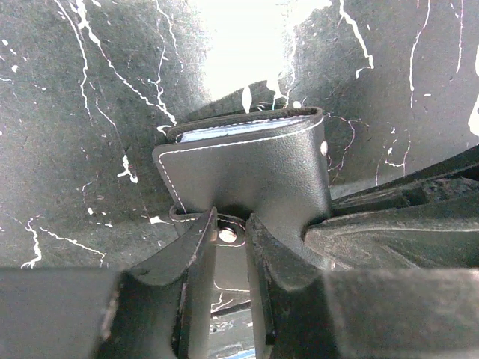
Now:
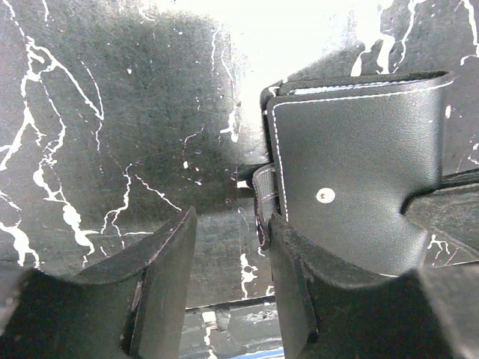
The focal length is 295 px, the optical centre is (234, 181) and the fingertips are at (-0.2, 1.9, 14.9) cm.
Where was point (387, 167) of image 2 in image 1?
[278, 203]
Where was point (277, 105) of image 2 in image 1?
[161, 155]
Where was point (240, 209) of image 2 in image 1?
[160, 242]
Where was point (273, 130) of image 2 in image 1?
[165, 176]
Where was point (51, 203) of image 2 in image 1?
out of view
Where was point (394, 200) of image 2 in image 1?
[292, 229]
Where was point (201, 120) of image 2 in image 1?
[94, 168]
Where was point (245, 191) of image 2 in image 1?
[161, 226]
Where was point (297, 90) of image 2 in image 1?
[184, 134]
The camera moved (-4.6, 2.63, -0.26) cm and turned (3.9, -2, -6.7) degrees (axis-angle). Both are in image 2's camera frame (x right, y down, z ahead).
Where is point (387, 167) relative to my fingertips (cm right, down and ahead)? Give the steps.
In image 1: (278, 203)
Lens distortion: small
Without the rotation = (278, 203) rotated by (-3.9, 2, 6.7) degrees = (285, 229)
Shift in x = 285 - 387 = -102 px
Pixels from centre = 285 - 234 = 51 px
Depth = (focal length * move right - pixels from centre * move ahead) / shift = (295 * (-4.6) - 51 * (-0.26)) / (-102) = (-1357 - (-13.26)) / (-102) = -1343.74 / (-102) = 13.2 cm
Right of the camera = (x - centre x) * depth / focal length = (387 - 234) * 13.2 / 295 = 6.8 cm
Down from the camera = (y - centre y) * depth / focal length = (167 - 181) * 13.2 / 295 = -0.6 cm
From the fingertips = (right, down, depth) - fingertips = (6.8, -0.6, 13.2) - (-0.2, 1.9, 14.9) = (7.0, -2.5, -1.7) cm
Would the fingertips close on that exact spot? no
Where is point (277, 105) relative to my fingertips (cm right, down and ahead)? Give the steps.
In image 1: (161, 155)
Lens distortion: small
Without the rotation = (161, 155) rotated by (-3.9, 2, 6.7) degrees = (174, 168)
Shift in x = 174 - 277 = -103 px
Pixels from centre = 174 - 234 = -60 px
Depth = (focal length * move right - pixels from centre * move ahead) / shift = (295 * (-4.6) - (-60) * (-0.26)) / (-103) = (-1357 - 15.6) / (-103) = -1372.6 / (-103) = 13.3 cm
Right of the camera = (x - centre x) * depth / focal length = (277 - 234) * 13.3 / 295 = 1.9 cm
Down from the camera = (y - centre y) * depth / focal length = (105 - 181) * 13.3 / 295 = -3.4 cm
From the fingertips = (right, down, depth) - fingertips = (1.9, -3.4, 13.3) - (-0.2, 1.9, 14.9) = (2.1, -5.3, -1.6) cm
Would the fingertips close on that exact spot? no
